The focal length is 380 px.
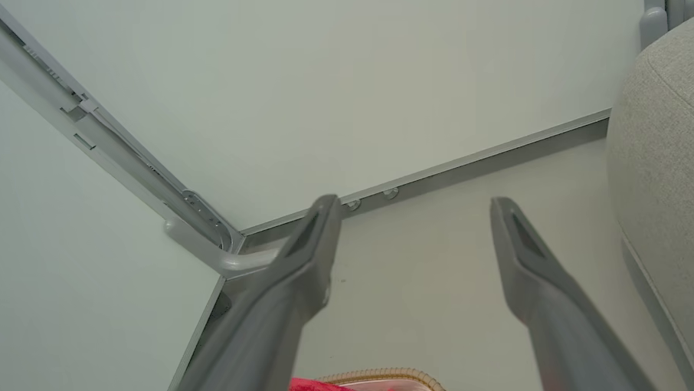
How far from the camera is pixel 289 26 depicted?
2.019ft

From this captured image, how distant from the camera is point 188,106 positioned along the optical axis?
0.75m

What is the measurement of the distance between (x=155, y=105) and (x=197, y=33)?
189mm

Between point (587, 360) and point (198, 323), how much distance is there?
841 mm

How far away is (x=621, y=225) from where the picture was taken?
16.53 inches

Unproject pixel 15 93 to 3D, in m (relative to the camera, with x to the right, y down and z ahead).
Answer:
(-0.514, -0.159, 0.634)

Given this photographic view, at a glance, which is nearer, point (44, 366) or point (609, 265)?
point (609, 265)

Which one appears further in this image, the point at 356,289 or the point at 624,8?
the point at 356,289

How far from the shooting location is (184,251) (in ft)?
2.69

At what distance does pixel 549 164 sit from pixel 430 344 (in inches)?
16.50

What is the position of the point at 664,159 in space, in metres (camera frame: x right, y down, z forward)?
(0.257, -0.029, 0.270)

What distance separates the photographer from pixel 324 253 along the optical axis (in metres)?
0.10

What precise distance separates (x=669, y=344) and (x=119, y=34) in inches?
36.75

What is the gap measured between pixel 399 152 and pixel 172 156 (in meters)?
0.48

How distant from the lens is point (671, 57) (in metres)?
0.29

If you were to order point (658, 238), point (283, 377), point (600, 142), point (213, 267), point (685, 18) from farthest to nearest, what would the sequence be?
point (213, 267) → point (600, 142) → point (685, 18) → point (658, 238) → point (283, 377)

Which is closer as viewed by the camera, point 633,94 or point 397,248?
point 633,94

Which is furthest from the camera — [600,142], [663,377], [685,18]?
[600,142]

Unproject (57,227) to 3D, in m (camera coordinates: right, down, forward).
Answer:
(-0.444, 0.048, 0.640)

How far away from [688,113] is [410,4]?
0.42 meters

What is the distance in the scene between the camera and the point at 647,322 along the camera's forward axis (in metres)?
0.44

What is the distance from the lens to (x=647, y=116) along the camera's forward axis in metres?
0.29

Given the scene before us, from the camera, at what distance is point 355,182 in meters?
0.83
